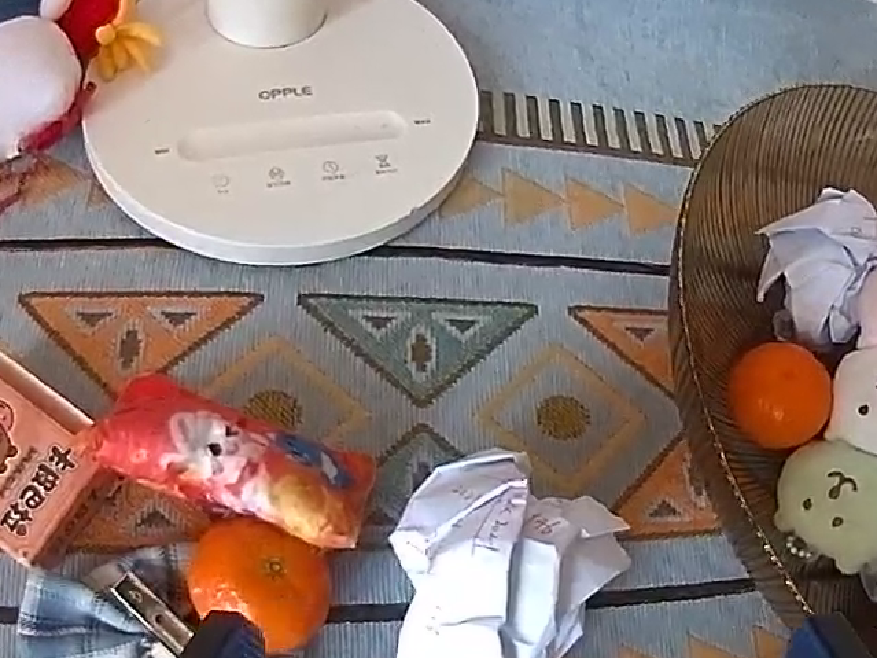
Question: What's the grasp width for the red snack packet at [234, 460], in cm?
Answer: 2.7 cm.

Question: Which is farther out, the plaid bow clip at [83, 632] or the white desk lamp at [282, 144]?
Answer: The white desk lamp.

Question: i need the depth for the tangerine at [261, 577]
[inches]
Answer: 8.4 in.

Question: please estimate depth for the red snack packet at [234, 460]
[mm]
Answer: 216 mm.

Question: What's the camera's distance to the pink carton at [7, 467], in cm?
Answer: 21.2 cm.

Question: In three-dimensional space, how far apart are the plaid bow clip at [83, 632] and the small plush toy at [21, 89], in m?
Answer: 0.184 m.

